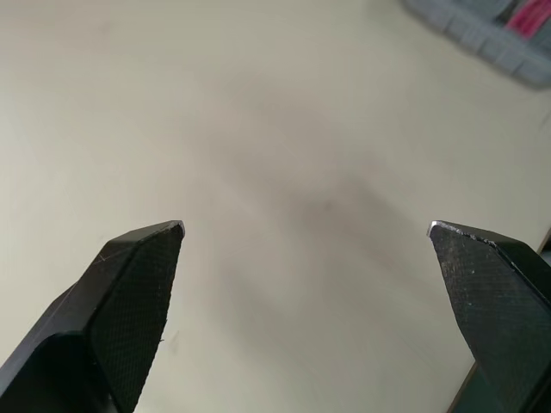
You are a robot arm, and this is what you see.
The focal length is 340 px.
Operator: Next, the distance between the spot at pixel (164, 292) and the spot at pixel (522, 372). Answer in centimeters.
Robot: 7.9 centimeters.
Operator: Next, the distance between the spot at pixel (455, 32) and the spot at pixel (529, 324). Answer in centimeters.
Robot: 21.6 centimeters.
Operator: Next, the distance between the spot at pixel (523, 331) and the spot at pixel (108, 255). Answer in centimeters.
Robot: 8.3 centimeters.
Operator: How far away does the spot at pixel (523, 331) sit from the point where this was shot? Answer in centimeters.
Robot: 6.3 centimeters.
